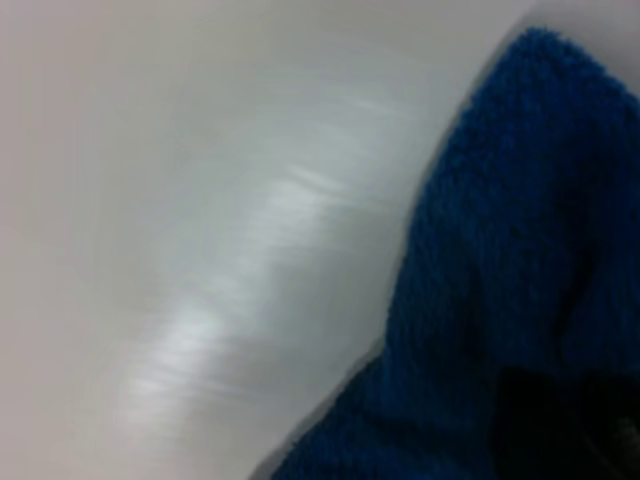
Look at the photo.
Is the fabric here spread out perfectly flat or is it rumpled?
rumpled
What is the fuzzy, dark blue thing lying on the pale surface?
a towel or cloth
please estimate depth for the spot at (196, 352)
13.0 centimeters.
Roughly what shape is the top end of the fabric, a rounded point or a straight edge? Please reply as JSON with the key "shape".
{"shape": "rounded point"}
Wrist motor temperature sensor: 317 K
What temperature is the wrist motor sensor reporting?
The wrist motor temperature sensor reads 317 K.
